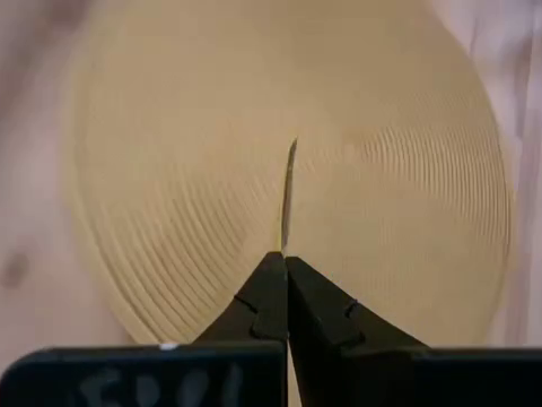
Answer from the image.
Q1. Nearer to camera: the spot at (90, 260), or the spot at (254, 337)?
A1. the spot at (254, 337)

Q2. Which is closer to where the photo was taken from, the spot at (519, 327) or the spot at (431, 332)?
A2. the spot at (431, 332)

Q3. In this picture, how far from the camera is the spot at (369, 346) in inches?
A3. around 2.3 inches

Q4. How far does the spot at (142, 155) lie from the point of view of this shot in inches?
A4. around 8.3 inches

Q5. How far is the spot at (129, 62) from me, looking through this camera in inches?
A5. around 8.3 inches

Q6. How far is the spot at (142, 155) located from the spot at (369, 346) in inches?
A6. around 7.3 inches

